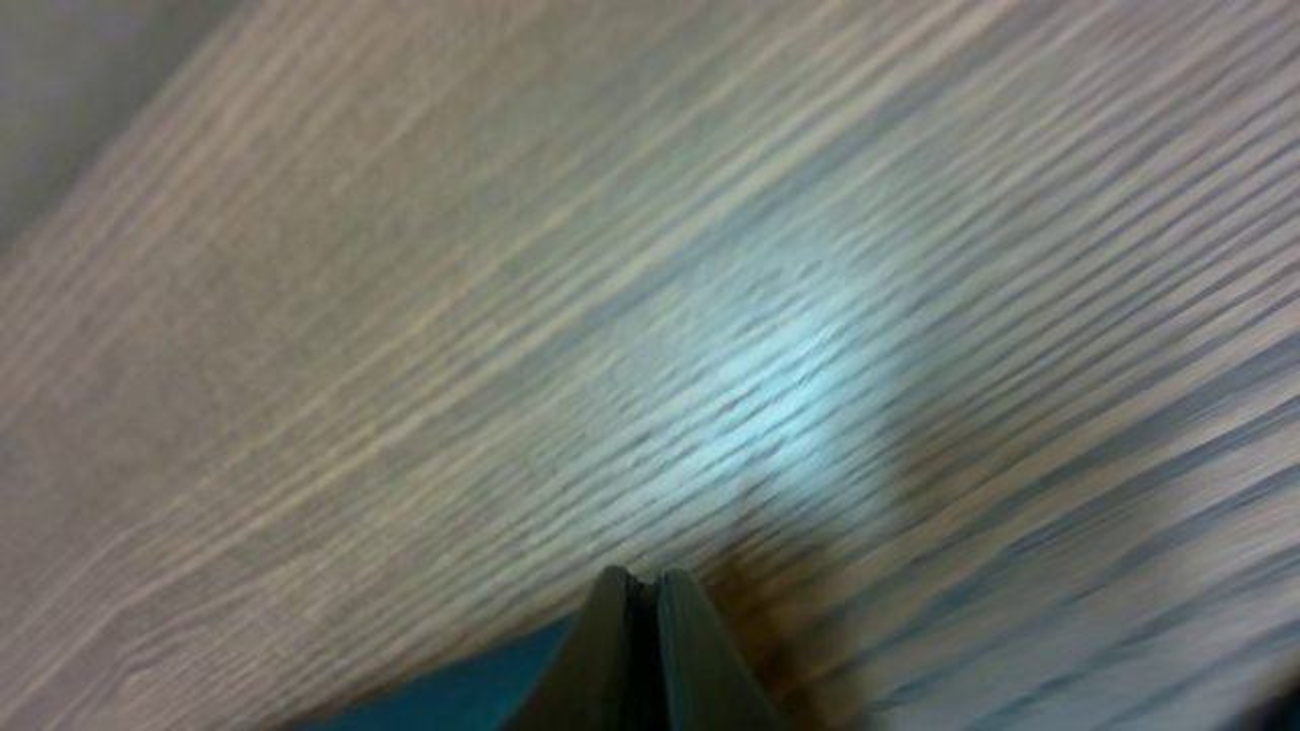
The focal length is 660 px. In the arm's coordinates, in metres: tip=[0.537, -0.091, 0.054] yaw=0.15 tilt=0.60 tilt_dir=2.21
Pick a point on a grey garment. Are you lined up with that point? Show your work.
Grey garment: pixel (92, 51)
Where the gripper would land, going straight down: (725, 536)
Error right in the image ≈ -0.212 m
Error up in the image ≈ 0.148 m
Image right, in the arm's axes = (cos(yaw), sin(yaw)) = (cos(0.15), sin(0.15)) = (0.989, 0.149)
Image up, in the arm's axes = (-sin(yaw), cos(yaw)) = (-0.149, 0.989)
Move = error right * image right + error up * image up = -0.212 * (0.989, 0.149) + 0.148 * (-0.149, 0.989) = (-0.232, 0.115) m
Target = tip + move = (0.537, -0.091) + (-0.232, 0.115) = (0.305, 0.024) m
Length of the move = sqrt((-0.232)^2 + 0.115^2) = 0.259 m
Lined up (within 0.02 m)? 0.259 >= 0.02, so no
